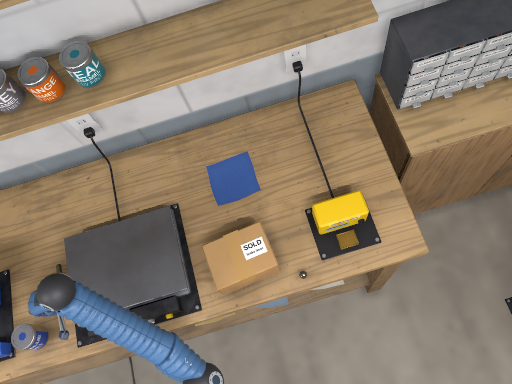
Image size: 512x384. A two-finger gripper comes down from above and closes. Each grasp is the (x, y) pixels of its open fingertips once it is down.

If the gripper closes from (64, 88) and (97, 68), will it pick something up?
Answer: No

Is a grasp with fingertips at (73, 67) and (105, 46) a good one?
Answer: No

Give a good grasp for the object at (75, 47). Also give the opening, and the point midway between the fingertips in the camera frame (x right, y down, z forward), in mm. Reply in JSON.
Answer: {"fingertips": [[65, 73], [96, 51]], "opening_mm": 90, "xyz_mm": [-419, -310, 1082]}

